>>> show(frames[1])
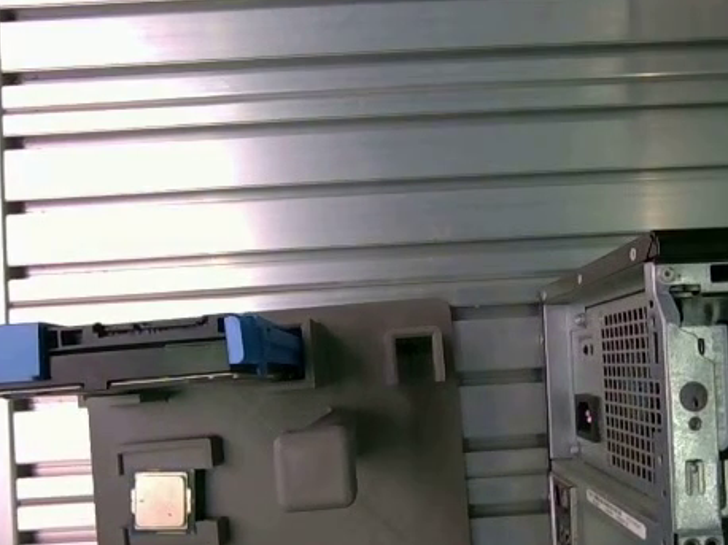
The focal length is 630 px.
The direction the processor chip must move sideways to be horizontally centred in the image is right.
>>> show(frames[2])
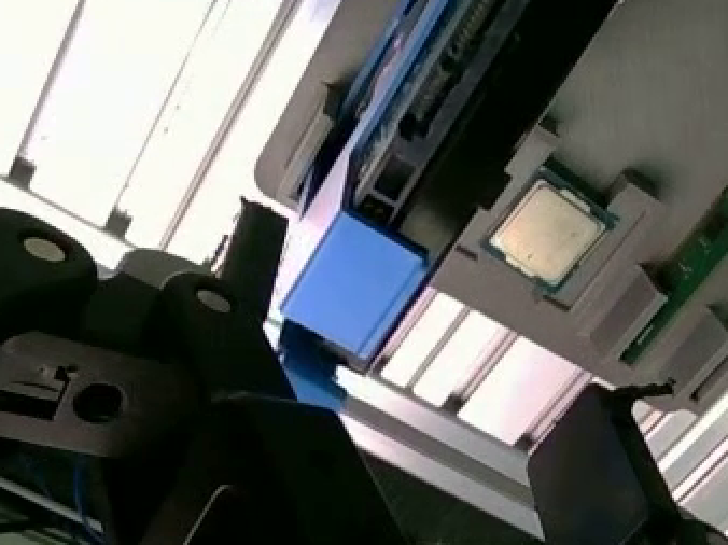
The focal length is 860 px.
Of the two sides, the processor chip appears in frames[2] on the right.
